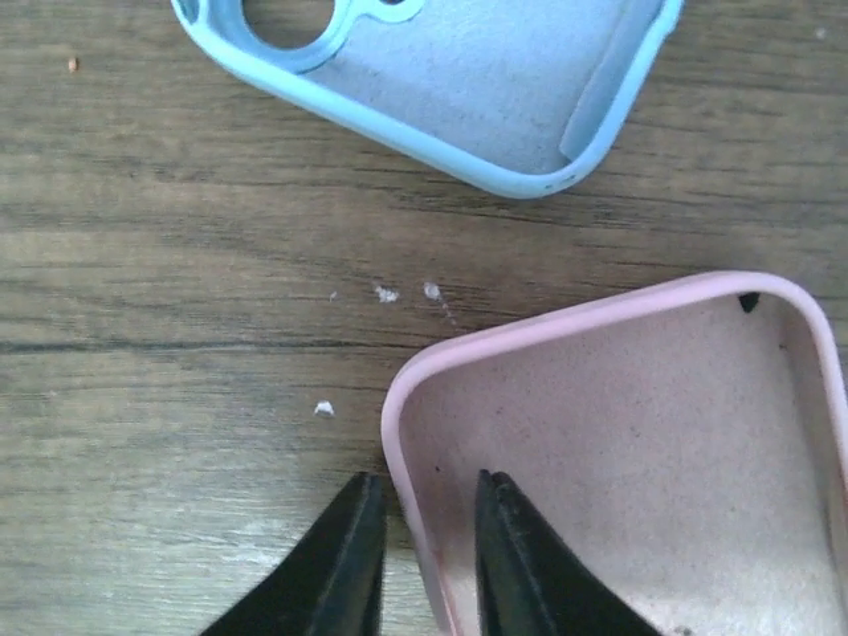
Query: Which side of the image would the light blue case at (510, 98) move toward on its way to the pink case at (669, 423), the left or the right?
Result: right
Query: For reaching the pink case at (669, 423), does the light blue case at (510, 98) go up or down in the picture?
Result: down
